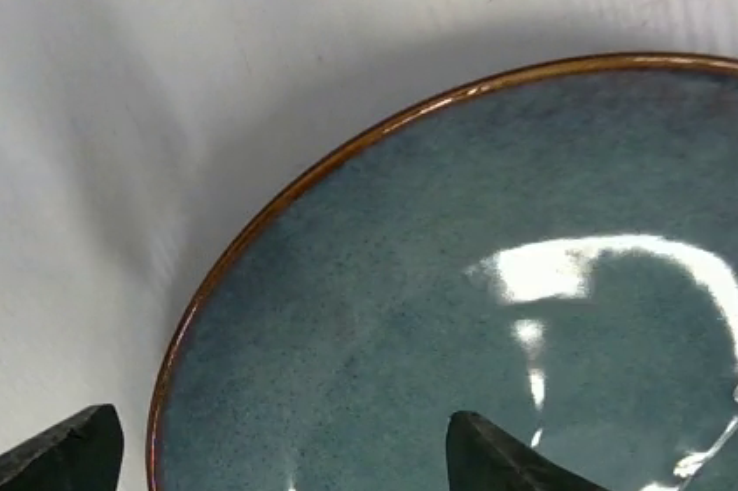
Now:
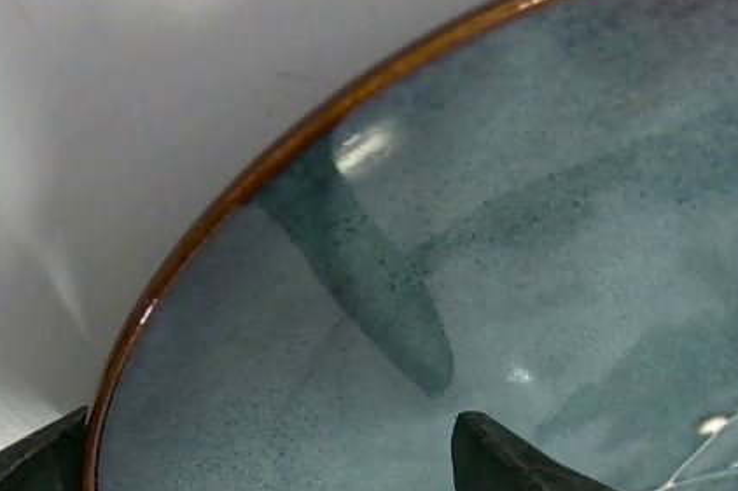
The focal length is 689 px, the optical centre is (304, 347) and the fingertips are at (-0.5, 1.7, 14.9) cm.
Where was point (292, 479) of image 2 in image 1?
[312, 480]
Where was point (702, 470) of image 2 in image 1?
out of view
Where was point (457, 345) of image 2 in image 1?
[439, 369]
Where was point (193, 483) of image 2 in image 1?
[230, 466]
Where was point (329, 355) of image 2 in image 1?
[335, 368]
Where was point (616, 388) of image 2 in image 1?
[584, 421]
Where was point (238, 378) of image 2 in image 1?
[265, 377]
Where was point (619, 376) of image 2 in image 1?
[584, 409]
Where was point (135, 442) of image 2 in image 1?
[187, 416]
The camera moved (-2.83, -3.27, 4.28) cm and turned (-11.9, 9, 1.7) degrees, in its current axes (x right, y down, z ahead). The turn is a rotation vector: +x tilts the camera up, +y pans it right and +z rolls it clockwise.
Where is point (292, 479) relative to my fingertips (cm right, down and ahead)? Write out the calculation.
In image 1: (312, 480)
Lens distortion: small
Corrected for the turn = (312, 480) rotated by (11.9, -9, -1.7) degrees = (205, 337)
Parallax in y = 337 − 479 = -142 px
Pixels from centre = 337 − 347 = -10 px
Depth = (focal length × move down − pixels from centre × move ahead) / parallax = (689 × (-3.27) − (-10) × 4.28) / (-142) = (-2253.03 − (-42.8)) / (-142) = -2210.23 / (-142) = 15.6 cm
Right of the camera = (x − centre x) × depth / focal length = (292 − 304) × 15.6 / 689 = -0.3 cm
Down from the camera = (y − centre y) × depth / focal length = (479 − 347) × 15.6 / 689 = 3.0 cm
Offset = (right, down, depth) − fingertips = (-0.3, 3.0, 15.6) − (-0.5, 1.7, 14.9) = (0.2, 1.3, 0.7) cm
If I closed now, would that point be between the fingertips? maybe
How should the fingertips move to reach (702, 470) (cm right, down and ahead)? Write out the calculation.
In image 1: out of view, so can't triangulate
Depth by eye ≈ 19.0 cm
Right of the camera = (x − centre x) × depth / focal length = (702 − 304) × 19.0 / 689 = 11.0 cm
Down from the camera = (y − centre y) × depth / focal length = (470 − 347) × 19.0 / 689 = 3.4 cm
Offset = (right, down, depth) − fingertips = (11.0, 3.4, 19.0) − (-0.5, 1.7, 14.9) = (11.5, 1.7, 4.1) cm
If I closed now, would that point be between the fingertips? no
